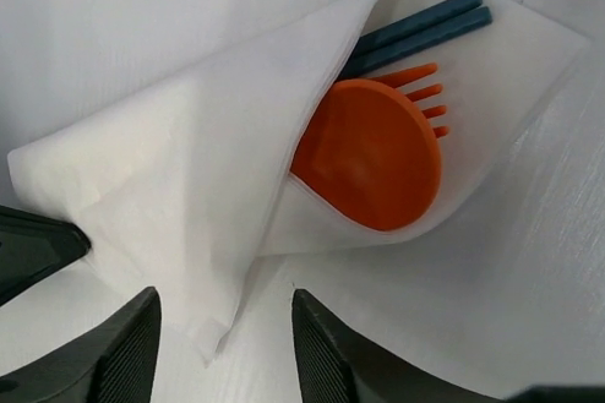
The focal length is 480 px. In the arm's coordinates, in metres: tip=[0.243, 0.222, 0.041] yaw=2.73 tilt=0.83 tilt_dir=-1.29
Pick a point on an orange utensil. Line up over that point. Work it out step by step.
Orange utensil: pixel (368, 152)
Spot straight below the gripper: (269, 276)
Error right in the picture: about 0.036 m
Error up in the picture: about 0.046 m
Picture right, in the arm's axes = (cos(yaw), sin(yaw)) = (cos(2.73), sin(2.73)) = (-0.916, 0.400)
Picture up, in the arm's axes = (-sin(yaw), cos(yaw)) = (-0.400, -0.916)
Move = error right * picture right + error up * picture up = 0.036 * (-0.916, 0.400) + 0.046 * (-0.400, -0.916) = (-0.051, -0.028) m
Target = tip + move = (0.243, 0.222) + (-0.051, -0.028) = (0.192, 0.194) m
Length of the move = sqrt((-0.051)^2 + (-0.028)^2) = 0.058 m
Lined up before moving (within 0.02 m)? 0.058 >= 0.02, so no
